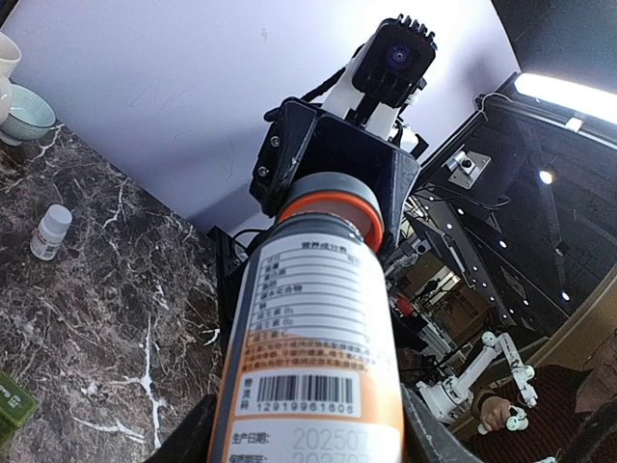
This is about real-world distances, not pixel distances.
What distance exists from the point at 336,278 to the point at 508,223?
5955 millimetres

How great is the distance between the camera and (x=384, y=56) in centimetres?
16.4

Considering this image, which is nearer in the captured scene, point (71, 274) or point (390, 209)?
point (390, 209)

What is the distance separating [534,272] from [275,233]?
6.13 meters

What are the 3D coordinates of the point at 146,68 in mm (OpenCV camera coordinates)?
(-310, -330, 560)

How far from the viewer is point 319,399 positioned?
0.06 meters

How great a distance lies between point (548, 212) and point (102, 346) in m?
5.10

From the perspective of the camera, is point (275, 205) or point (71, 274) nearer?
point (275, 205)

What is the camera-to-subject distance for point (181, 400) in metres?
0.32

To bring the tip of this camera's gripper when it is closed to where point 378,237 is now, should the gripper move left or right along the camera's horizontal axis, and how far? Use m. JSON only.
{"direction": "right", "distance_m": 0.033}

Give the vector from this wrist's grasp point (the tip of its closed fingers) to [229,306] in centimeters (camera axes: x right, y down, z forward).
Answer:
(-12.0, 6.8, 44.5)

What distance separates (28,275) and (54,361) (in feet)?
0.32

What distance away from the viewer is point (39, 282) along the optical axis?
0.27 m

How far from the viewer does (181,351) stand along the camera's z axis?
376 millimetres

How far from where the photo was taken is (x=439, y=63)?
0.68 meters

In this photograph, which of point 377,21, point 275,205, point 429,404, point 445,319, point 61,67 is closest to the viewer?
point 275,205

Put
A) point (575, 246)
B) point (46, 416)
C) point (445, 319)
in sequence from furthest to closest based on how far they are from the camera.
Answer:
1. point (445, 319)
2. point (575, 246)
3. point (46, 416)

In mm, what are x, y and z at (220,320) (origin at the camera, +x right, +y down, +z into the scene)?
(-126, 137, 498)

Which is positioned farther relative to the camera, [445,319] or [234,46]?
[445,319]

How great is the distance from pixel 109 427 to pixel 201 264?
0.38 meters

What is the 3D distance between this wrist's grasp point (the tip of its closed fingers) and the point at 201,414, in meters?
0.03

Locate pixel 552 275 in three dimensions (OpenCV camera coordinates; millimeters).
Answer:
(4043, 674, 4208)

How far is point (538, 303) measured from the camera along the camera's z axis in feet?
15.48

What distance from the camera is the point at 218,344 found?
448mm

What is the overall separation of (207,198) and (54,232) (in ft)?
1.51

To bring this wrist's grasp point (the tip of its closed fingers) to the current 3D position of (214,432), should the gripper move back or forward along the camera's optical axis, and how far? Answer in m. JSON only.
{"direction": "back", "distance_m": 0.025}

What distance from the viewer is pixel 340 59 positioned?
0.65 metres
